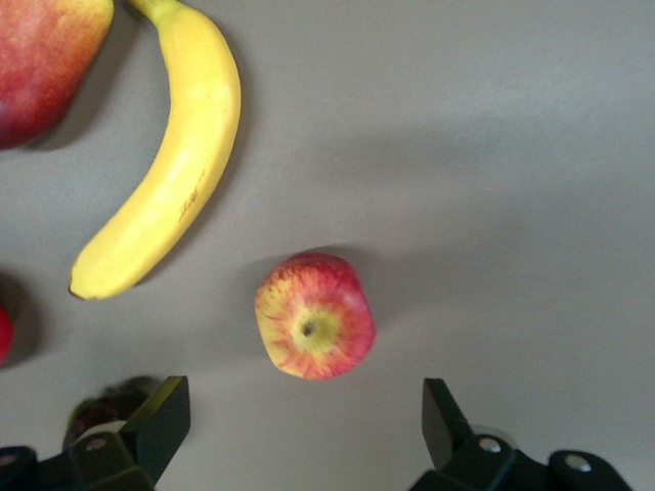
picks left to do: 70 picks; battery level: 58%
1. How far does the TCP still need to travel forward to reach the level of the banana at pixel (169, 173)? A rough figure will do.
6 centimetres
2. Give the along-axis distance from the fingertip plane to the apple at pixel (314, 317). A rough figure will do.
5 centimetres
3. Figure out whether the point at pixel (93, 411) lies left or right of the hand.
left
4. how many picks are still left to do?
70 picks
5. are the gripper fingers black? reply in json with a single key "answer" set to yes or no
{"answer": "yes"}
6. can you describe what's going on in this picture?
a few pieces of fruit are spread out on a plain grey surface, including a yellow banana and a red and yellow apple. a larger red fruit is cut off at the top left, a bit of something red shows at the left edge, and a dark object is partly hidden near the bottom left. two black gripper fingers reach in from the bottom.
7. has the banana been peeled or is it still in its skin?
still in its skin
